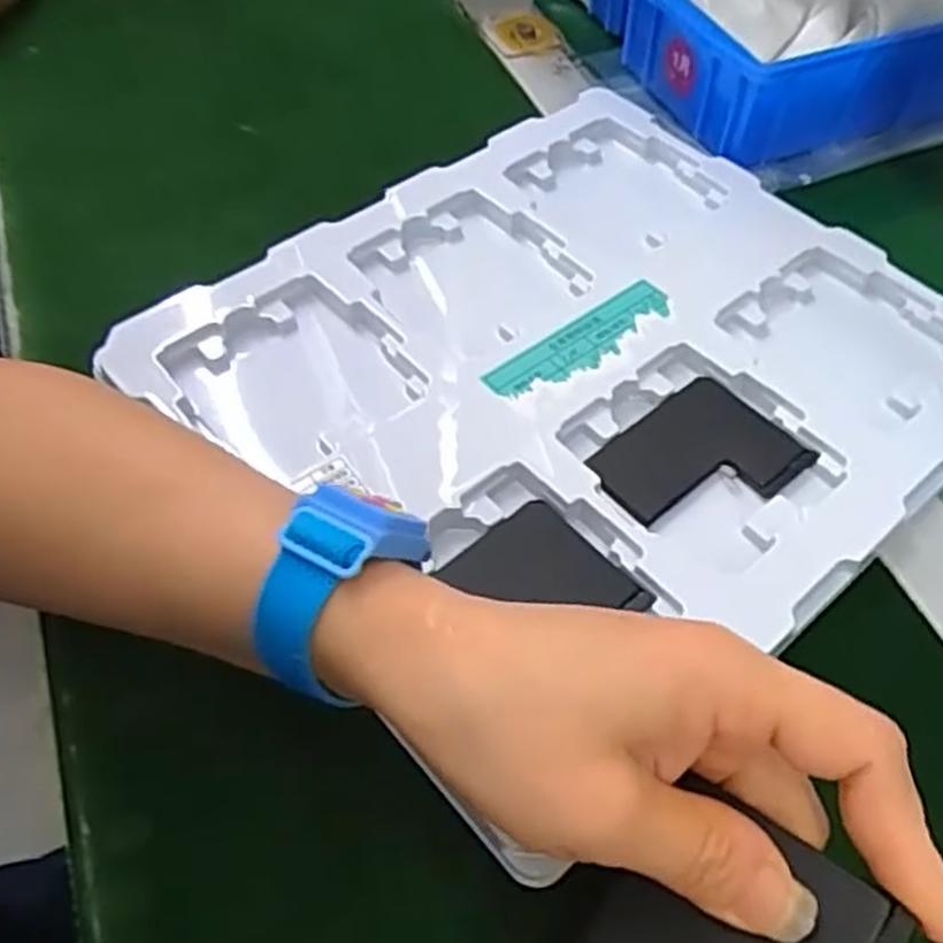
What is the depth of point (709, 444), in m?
0.35
